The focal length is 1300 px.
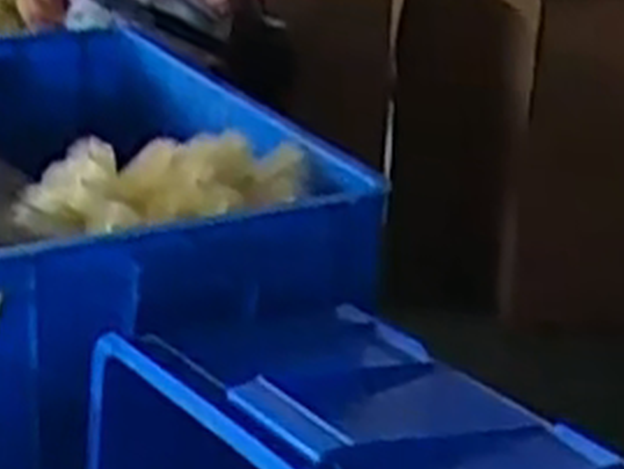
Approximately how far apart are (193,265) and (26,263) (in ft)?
0.43

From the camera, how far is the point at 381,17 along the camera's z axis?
196.1 centimetres

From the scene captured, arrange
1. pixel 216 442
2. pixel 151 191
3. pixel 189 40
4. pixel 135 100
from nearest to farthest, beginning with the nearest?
pixel 216 442, pixel 151 191, pixel 135 100, pixel 189 40

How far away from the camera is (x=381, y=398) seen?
918 millimetres

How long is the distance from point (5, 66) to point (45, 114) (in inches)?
2.53

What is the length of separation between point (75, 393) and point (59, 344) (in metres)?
0.04

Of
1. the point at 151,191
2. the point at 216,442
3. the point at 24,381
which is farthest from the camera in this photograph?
the point at 151,191

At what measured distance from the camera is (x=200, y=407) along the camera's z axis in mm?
883

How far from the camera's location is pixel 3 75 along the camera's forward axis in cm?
135.6

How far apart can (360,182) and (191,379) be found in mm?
255

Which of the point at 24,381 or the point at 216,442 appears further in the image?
the point at 24,381

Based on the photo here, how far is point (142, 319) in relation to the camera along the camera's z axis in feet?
3.22

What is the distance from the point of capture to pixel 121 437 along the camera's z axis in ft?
3.05

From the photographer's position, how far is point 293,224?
1066 millimetres

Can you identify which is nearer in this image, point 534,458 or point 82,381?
point 534,458

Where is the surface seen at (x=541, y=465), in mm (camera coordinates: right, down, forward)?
(153, 154, 870)

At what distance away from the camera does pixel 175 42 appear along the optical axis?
156.9 centimetres

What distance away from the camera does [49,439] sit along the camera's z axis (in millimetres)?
1007

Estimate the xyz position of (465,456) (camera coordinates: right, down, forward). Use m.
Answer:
(0.101, 0.147, 0.860)

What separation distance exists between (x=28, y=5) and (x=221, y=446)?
83.0 centimetres

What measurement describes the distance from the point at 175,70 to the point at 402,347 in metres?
0.47

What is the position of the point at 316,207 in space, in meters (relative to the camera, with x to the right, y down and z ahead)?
(0.004, -0.022, 1.068)
